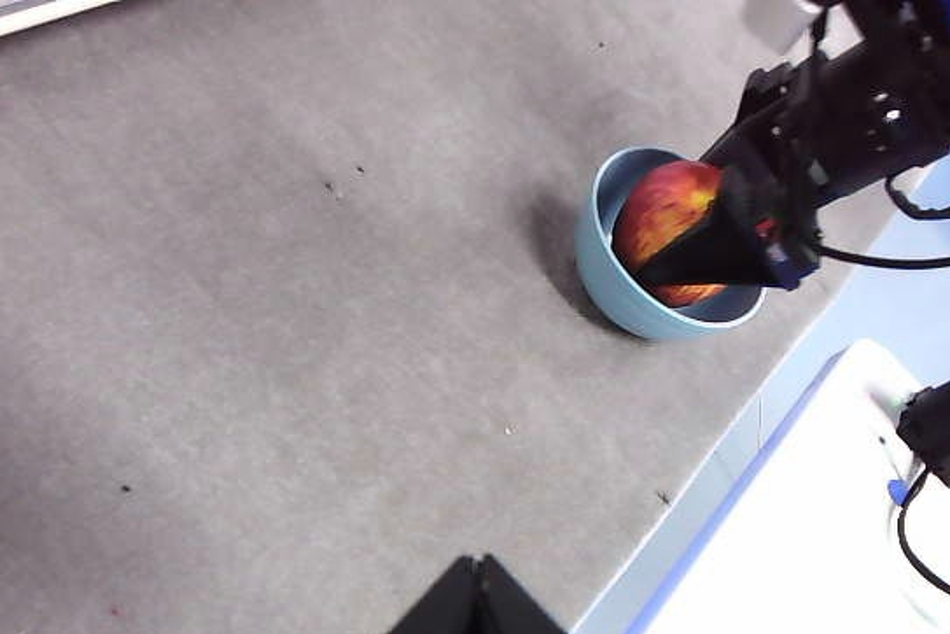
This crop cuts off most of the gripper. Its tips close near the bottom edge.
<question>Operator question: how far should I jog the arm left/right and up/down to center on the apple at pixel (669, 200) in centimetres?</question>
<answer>right 10.1 centimetres and up 3.3 centimetres</answer>
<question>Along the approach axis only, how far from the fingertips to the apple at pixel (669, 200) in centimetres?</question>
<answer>approx. 32.9 centimetres</answer>
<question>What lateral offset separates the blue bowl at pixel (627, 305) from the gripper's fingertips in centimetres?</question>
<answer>right 8.3 centimetres</answer>
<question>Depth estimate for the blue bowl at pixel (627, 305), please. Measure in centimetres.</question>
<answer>approx. 43.8 centimetres</answer>
